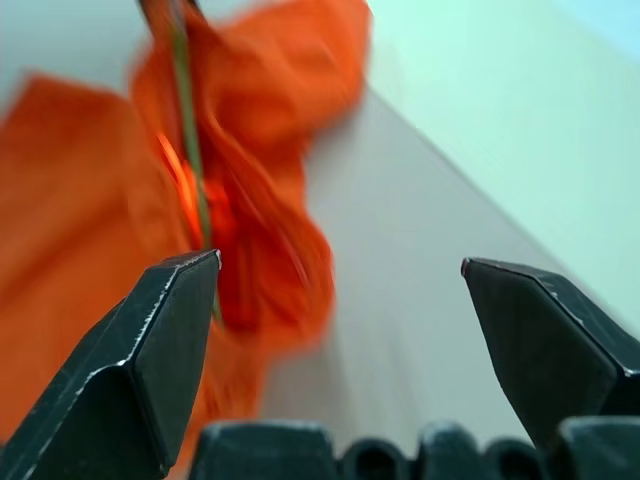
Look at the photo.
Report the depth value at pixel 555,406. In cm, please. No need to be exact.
7
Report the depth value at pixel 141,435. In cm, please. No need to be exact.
6
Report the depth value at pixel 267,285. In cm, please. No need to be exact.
23
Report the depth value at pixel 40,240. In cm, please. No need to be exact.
27
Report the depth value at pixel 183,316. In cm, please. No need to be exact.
7
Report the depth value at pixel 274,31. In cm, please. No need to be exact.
29
